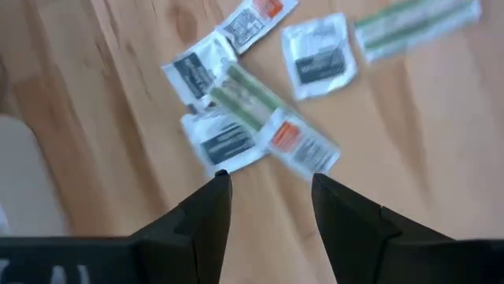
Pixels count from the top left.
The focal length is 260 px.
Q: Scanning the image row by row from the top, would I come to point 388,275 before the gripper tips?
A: no
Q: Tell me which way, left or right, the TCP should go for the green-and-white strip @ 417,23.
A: right
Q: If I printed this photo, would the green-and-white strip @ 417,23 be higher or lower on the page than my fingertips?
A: higher
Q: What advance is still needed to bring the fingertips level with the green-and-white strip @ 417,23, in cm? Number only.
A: 11.8
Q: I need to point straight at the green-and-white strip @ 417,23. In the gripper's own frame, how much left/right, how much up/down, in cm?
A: right 11.6 / up 7.6
